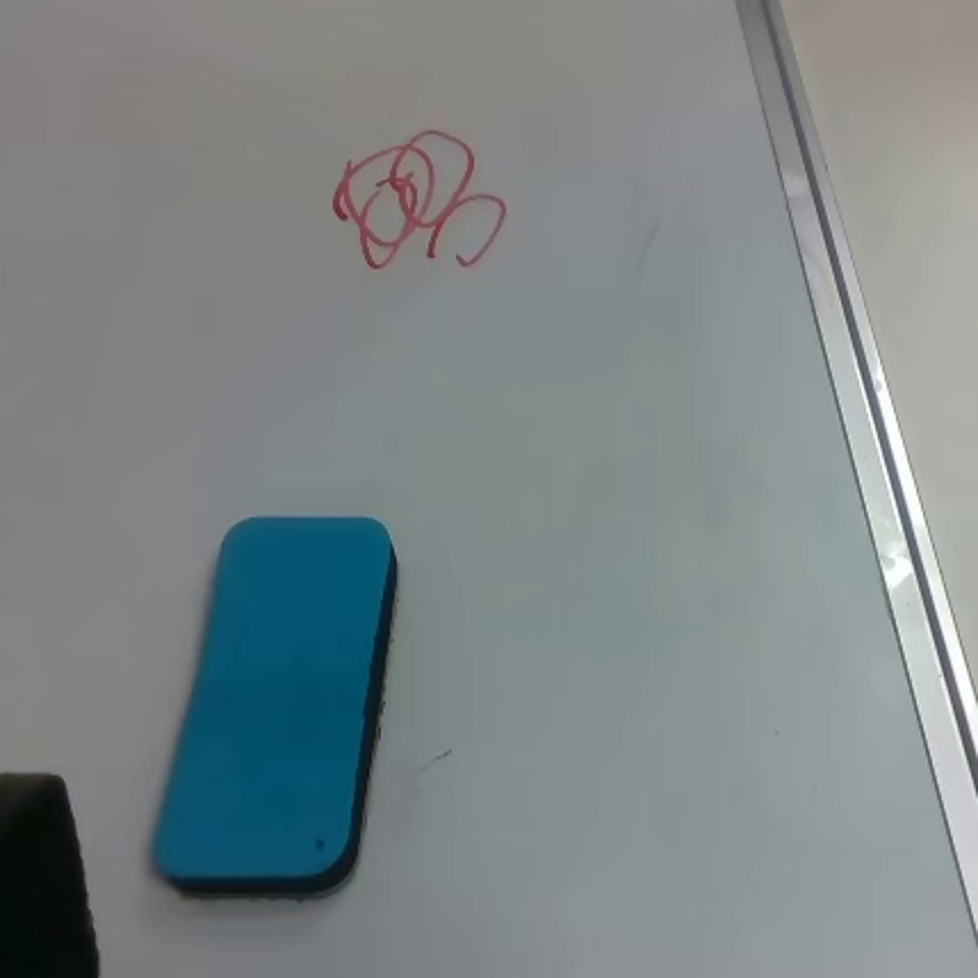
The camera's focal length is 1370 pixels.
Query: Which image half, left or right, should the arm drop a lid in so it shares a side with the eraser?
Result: Left
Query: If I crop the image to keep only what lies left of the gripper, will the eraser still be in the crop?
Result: Yes
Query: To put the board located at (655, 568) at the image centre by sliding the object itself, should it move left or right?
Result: Left
